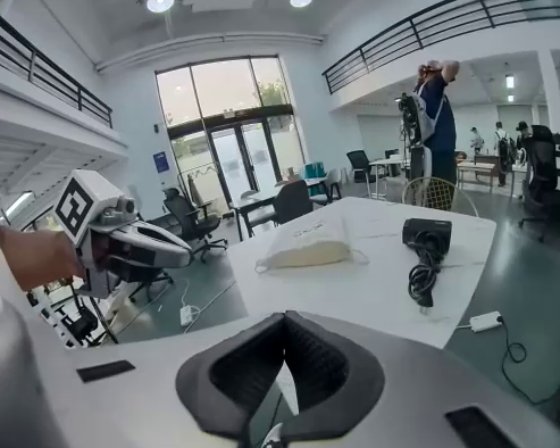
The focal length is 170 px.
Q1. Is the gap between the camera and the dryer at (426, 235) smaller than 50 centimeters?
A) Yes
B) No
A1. A) Yes

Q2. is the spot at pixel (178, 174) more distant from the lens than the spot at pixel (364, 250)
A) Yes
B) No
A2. A) Yes

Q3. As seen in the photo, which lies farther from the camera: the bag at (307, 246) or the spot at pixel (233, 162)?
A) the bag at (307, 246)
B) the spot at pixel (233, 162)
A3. B) the spot at pixel (233, 162)

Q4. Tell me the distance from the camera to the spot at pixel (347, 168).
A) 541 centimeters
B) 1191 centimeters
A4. A) 541 centimeters

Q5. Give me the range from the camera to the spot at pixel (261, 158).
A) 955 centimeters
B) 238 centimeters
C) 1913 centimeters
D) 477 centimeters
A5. D) 477 centimeters

